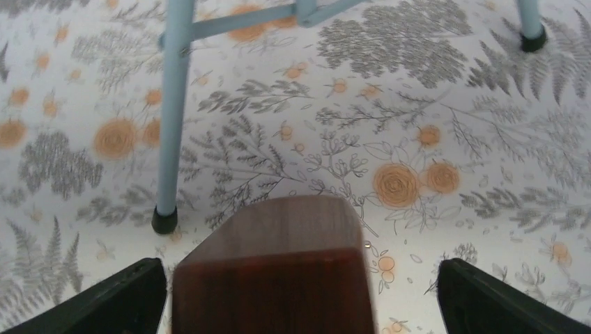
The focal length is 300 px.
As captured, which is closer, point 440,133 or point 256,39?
point 440,133

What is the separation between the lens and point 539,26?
257 mm

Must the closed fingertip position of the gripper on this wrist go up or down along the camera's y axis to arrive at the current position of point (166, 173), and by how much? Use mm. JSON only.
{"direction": "up", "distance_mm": 29}

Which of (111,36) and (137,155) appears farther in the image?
(111,36)

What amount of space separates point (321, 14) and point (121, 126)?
0.684ft

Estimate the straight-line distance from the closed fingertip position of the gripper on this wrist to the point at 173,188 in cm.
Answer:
15.3

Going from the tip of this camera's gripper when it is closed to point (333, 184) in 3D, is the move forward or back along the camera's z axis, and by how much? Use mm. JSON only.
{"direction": "forward", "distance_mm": 165}

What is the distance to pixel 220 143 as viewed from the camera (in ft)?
0.901

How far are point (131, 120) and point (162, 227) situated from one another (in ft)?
0.371

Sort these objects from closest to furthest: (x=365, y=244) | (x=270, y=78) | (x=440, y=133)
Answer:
(x=365, y=244)
(x=440, y=133)
(x=270, y=78)

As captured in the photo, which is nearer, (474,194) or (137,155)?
(474,194)

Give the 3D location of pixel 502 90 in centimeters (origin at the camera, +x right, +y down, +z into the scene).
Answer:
(19.2, -7.1, 27.8)

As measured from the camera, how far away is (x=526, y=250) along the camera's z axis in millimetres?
239

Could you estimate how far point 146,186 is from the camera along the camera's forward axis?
266 millimetres

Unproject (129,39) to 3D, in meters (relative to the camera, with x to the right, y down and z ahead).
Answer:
(-0.173, -0.132, 0.310)

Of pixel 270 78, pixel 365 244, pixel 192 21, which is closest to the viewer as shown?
pixel 192 21

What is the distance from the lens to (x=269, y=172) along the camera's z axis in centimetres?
26.5

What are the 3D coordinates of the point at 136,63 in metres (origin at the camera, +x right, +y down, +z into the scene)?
(-0.161, -0.103, 0.302)

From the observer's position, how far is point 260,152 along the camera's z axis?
0.271m

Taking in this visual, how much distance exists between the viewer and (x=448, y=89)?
0.920 ft

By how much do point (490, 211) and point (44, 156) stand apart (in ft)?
1.310

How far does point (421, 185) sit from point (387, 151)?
1.61 inches

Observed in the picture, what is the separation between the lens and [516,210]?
0.248m

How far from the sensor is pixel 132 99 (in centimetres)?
29.0

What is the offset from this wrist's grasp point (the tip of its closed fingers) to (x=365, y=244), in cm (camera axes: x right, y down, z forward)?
(5.4, 2.9, 14.9)

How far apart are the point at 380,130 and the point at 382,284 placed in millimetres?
130

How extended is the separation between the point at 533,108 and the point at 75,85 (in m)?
0.438
